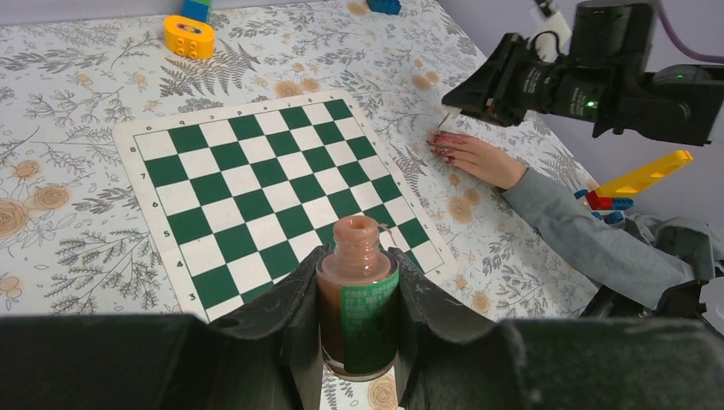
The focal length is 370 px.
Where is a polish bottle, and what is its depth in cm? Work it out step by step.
Pixel: (358, 277)
Edge pixels: (357, 215), (357, 381)
Size in the image = 381 - 215 = 166 px
Real size ≈ 4.9 cm
Distance from the camera = focal length · real size / size in the image = 370 · 4.9 / 166 = 10.9 cm
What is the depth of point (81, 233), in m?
0.354
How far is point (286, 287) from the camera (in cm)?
10.0
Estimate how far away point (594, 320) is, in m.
0.034
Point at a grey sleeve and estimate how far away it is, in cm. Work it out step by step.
Pixel: (627, 265)
Edge pixels: (577, 268), (605, 224)
Size in the image = √((605 - 577)² + (268 - 224)²) = 52 px
Real size ≈ 8.8 cm
Distance from the camera = focal length · real size / size in the image = 370 · 8.8 / 52 = 62.6 cm
